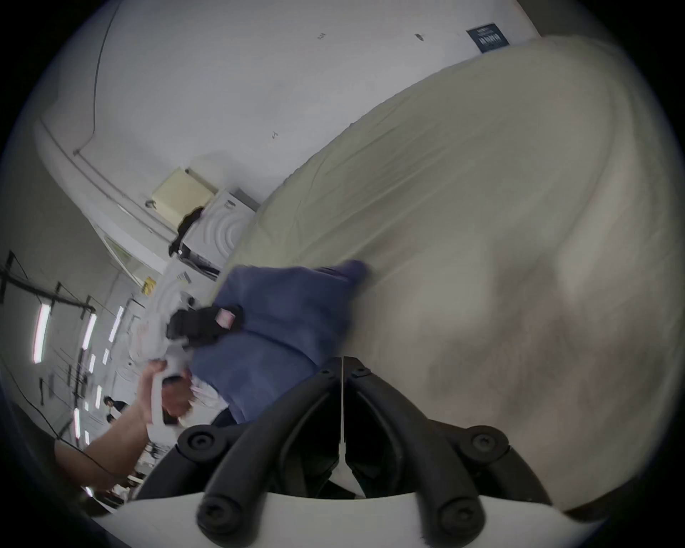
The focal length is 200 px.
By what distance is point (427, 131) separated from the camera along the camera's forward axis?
0.251 meters

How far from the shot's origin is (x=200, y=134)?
100.6 centimetres

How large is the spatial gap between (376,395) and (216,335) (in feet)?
0.687

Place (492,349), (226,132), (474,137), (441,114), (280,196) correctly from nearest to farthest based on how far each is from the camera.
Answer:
1. (492,349)
2. (474,137)
3. (441,114)
4. (280,196)
5. (226,132)

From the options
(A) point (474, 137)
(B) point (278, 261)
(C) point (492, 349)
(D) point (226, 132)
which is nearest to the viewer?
(C) point (492, 349)

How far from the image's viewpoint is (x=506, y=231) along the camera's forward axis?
11.2 cm

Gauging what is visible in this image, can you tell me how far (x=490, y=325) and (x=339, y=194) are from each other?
31.7cm

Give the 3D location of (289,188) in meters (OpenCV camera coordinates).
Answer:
(-0.226, -0.367, 0.800)

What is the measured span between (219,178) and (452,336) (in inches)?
73.87

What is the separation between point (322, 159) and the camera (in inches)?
27.08

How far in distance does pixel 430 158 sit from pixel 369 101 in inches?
35.25

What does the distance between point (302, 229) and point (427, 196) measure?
258 millimetres

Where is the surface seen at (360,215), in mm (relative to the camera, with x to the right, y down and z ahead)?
(23, -77, 258)

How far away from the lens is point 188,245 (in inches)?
41.17

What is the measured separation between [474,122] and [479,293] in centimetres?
24.2

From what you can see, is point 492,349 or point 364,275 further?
point 364,275

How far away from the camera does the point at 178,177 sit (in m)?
1.178

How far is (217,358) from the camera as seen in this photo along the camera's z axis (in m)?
0.191

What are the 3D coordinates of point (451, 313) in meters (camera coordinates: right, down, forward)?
(0.071, 0.026, 0.119)

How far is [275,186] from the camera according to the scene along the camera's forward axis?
1.373 meters

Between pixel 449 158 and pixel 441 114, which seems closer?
pixel 449 158

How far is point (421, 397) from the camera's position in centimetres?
10.3

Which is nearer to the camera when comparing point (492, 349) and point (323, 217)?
point (492, 349)
